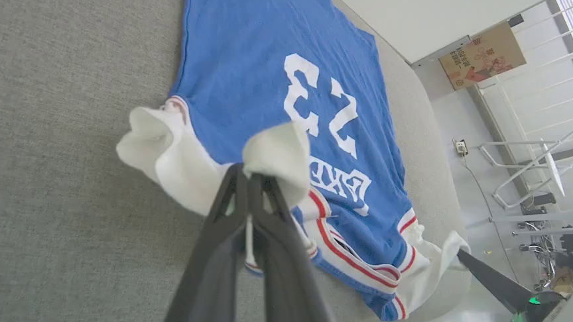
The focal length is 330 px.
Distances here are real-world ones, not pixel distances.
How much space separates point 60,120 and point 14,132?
0.023m

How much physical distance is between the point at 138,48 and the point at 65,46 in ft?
0.152

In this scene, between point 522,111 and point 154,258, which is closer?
point 154,258

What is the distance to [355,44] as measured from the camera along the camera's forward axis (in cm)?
50.2

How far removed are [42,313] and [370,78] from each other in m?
0.469

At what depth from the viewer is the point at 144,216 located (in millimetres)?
191

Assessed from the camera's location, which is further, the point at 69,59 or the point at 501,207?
the point at 501,207

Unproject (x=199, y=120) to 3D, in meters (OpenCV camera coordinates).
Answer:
(-0.061, -0.029, 0.221)

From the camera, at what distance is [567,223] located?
9.511 feet

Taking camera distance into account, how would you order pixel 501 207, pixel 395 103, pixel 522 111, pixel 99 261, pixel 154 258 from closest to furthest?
pixel 99 261, pixel 154 258, pixel 395 103, pixel 501 207, pixel 522 111

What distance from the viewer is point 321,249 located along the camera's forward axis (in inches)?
11.00

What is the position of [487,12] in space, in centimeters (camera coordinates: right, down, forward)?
(89.4, -66.8, 154.0)

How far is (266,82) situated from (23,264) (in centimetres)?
22.7

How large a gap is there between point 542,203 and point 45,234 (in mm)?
4068

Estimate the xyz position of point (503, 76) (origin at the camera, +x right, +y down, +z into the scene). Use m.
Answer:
(2.013, -0.796, 3.271)

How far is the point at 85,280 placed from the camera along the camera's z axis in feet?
0.529

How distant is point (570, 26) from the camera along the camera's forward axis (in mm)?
2874

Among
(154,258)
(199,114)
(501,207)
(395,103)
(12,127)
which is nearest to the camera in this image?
(12,127)

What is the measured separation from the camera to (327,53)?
1.345ft

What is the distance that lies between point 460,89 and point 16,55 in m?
3.237

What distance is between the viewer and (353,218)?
32.9 cm

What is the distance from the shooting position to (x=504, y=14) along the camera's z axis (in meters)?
1.551

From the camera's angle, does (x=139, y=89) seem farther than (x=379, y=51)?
No
